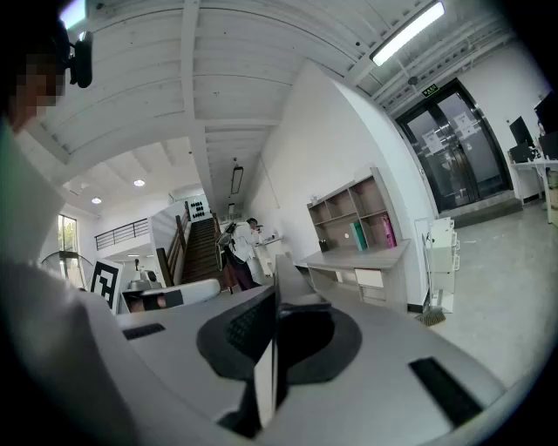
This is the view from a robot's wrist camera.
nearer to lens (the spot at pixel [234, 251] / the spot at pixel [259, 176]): the spot at pixel [234, 251]
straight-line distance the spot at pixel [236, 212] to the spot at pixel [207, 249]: 1.92 m
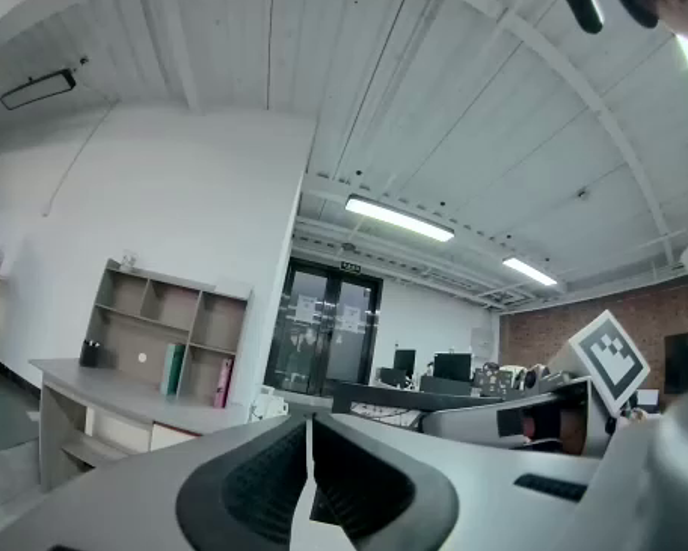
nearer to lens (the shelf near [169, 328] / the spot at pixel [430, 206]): the shelf near [169, 328]
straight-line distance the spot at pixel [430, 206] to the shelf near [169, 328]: 2.73 m
